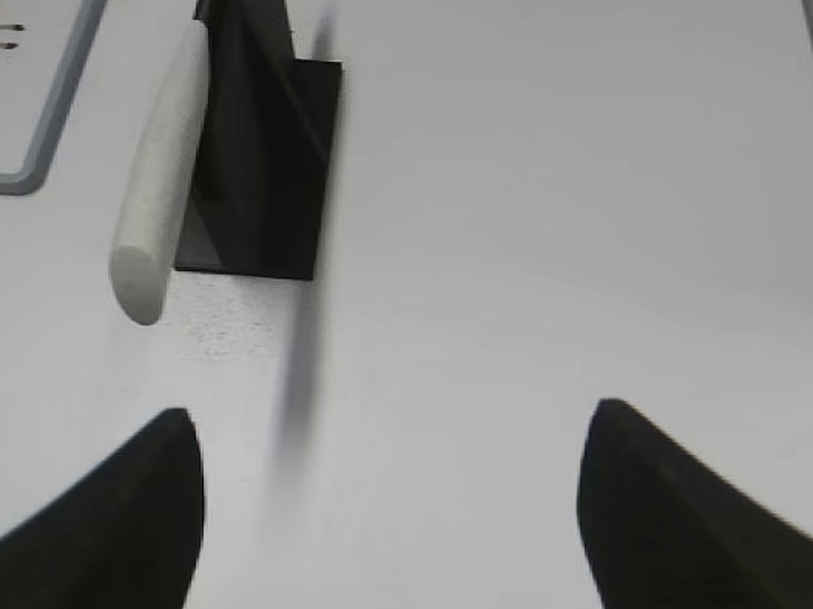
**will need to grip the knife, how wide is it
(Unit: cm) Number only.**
2.1

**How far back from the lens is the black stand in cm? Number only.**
42.3

